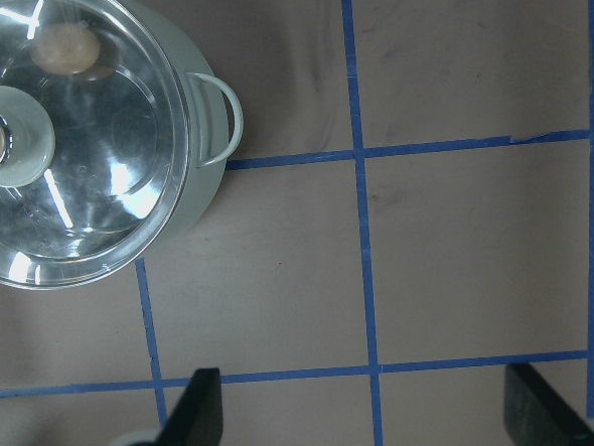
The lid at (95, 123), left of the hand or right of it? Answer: Confirmed: left.
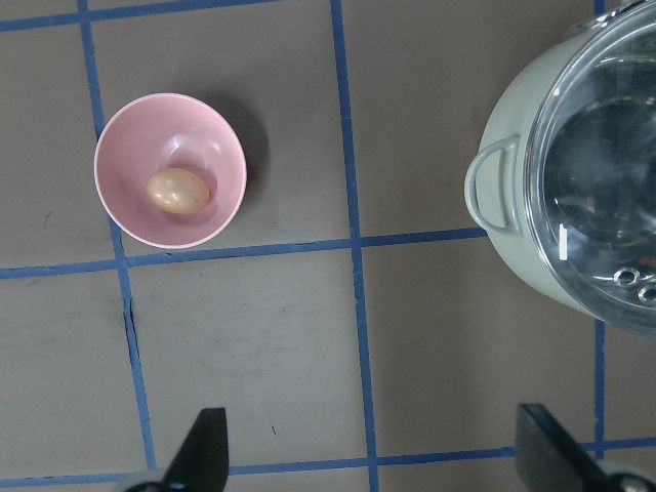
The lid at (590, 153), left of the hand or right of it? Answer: Confirmed: right.
